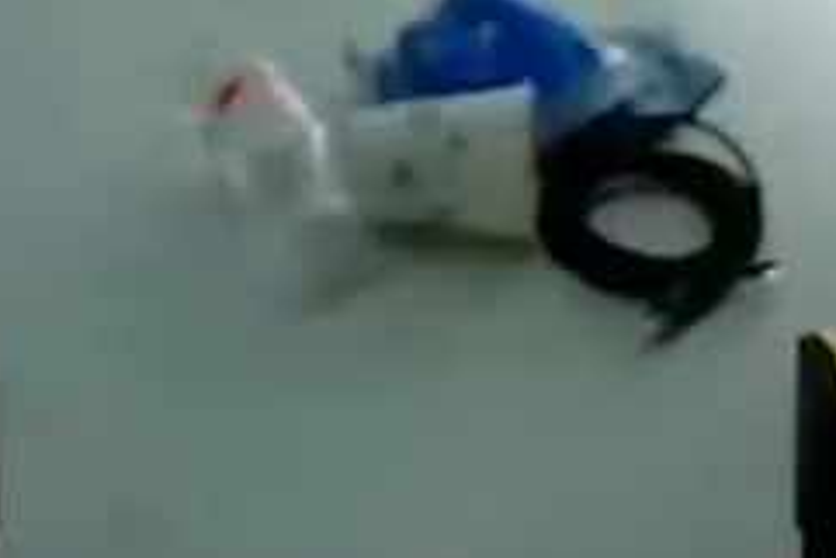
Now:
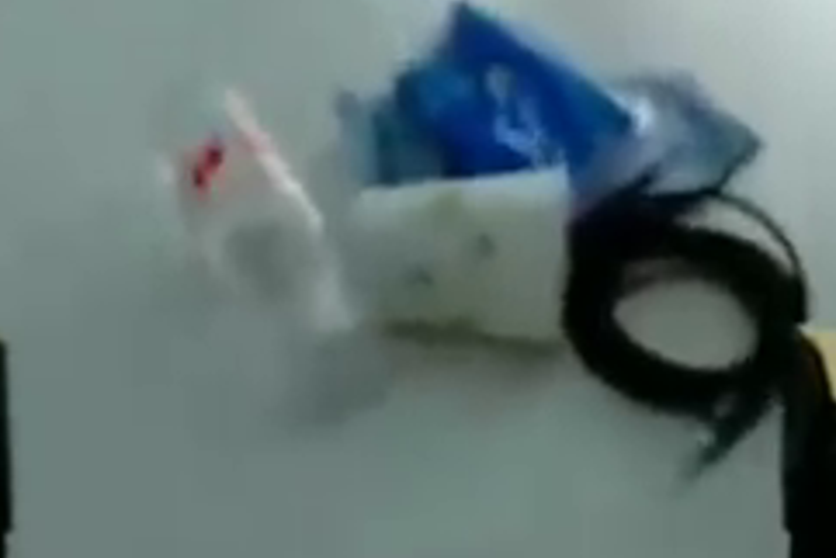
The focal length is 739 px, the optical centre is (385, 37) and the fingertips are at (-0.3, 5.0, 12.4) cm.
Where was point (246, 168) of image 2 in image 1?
[261, 98]
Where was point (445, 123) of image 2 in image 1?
[440, 66]
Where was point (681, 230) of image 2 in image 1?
[653, 154]
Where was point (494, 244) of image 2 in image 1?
[466, 142]
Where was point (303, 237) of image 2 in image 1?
[307, 150]
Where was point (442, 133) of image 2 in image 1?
[436, 74]
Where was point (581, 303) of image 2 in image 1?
[555, 211]
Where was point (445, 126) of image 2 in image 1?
[440, 68]
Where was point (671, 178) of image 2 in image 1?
[644, 110]
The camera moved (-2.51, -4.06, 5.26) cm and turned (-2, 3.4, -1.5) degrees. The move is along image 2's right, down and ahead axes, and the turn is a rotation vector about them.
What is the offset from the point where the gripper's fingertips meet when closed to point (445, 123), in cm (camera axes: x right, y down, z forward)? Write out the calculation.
In image 1: (440, 66)
Lens distortion: small
Without the rotation = (440, 66) rotated by (2, -3.4, 1.5) degrees = (396, 41)
Disparity in y = 41 − 123 = -82 px
Pixels from centre = 41 − 37 = 4 px
Depth = (focal length × move down − pixels from centre × move ahead) / disparity = (739 × (-4.06) − 4 × 5.26) / (-82) = (-3000.34 − 21.04) / (-82) = -3021.38 / (-82) = 36.8 cm
Right of the camera = (x − centre x) × depth / focal length = (445 − 385) × 36.8 / 739 = 3.0 cm
Down from the camera = (y − centre y) × depth / focal length = (123 − 37) × 36.8 / 739 = 4.3 cm
From the fingertips = (right, down, depth) − fingertips = (3.0, 4.3, 36.8) − (-0.3, 5.0, 12.4) = (3.3, -0.7, 24.4) cm
Between the fingers? no
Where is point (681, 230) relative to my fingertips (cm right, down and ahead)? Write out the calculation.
In image 1: (653, 154)
Lens distortion: too large to triangulate
Estimated depth ≈ 31.9 cm
Right of the camera ≈ 13.9 cm
Down from the camera ≈ 9.1 cm
From the fingertips = (right, down, depth) − fingertips = (13.9, 9.1, 31.9) − (-0.3, 5.0, 12.4) = (14.2, 4.1, 19.5) cm
Between the fingers? no
